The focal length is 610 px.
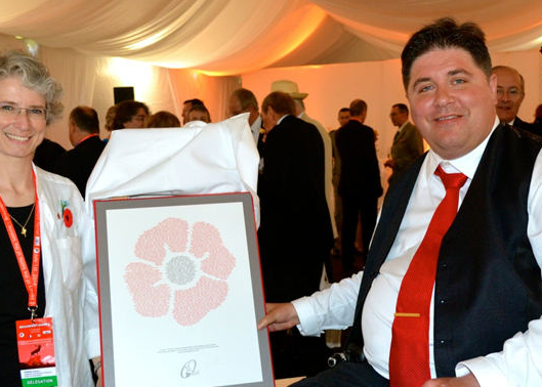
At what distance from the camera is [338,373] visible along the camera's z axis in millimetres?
1857

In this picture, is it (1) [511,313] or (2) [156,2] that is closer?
(1) [511,313]

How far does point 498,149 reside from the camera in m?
1.73

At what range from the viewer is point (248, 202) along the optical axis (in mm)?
2006

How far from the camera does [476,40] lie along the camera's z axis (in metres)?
1.85

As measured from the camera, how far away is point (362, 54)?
1367 centimetres

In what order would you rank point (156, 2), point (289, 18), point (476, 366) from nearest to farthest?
point (476, 366), point (156, 2), point (289, 18)

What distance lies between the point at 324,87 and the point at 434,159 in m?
11.7

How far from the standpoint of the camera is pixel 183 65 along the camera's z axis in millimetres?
11389

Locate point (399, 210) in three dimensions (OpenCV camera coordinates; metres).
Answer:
(0.41, 0.05, 1.96)

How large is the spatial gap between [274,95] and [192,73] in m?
8.62

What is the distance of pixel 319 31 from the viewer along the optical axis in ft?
39.8

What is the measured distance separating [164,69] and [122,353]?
34.2ft

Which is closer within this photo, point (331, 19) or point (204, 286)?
point (204, 286)

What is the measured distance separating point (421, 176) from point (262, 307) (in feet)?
2.21

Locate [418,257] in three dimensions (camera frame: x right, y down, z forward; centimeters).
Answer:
(42, 18, 173)

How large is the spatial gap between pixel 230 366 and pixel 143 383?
0.84 feet

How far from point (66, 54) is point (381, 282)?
812cm

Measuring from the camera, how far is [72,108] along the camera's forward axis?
355 inches

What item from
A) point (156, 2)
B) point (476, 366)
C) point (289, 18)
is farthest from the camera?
point (289, 18)

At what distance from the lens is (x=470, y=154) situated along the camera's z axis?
1794mm

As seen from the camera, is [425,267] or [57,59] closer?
[425,267]

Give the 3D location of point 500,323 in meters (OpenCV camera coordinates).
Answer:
(0.56, 0.32, 1.51)
